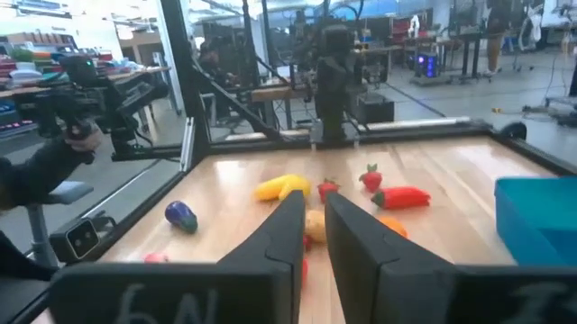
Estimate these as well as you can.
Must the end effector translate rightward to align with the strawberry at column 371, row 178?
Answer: Yes.
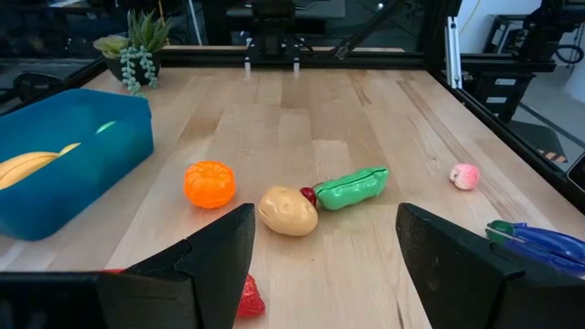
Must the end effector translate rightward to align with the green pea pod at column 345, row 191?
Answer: Yes.
